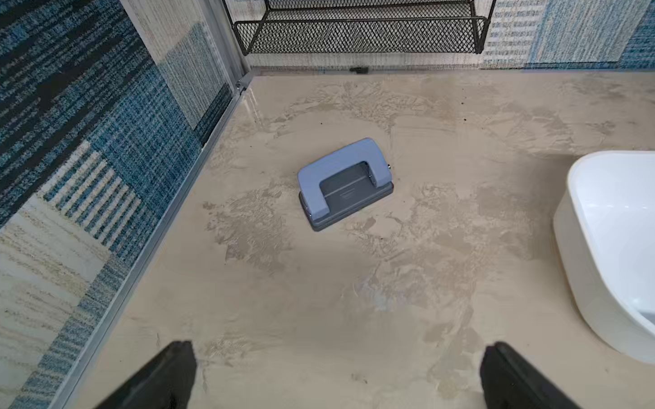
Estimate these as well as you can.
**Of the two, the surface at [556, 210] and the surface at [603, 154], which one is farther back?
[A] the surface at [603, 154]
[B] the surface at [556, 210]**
B

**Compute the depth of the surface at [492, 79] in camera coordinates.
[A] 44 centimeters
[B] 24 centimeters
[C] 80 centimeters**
A

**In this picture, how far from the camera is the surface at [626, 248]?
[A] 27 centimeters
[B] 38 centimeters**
A

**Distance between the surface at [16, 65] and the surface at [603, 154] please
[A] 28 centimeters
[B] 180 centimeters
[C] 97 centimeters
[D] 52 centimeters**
D

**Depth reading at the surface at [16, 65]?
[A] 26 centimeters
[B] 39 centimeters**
A

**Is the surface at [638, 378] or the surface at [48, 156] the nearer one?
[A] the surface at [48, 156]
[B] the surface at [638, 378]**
B

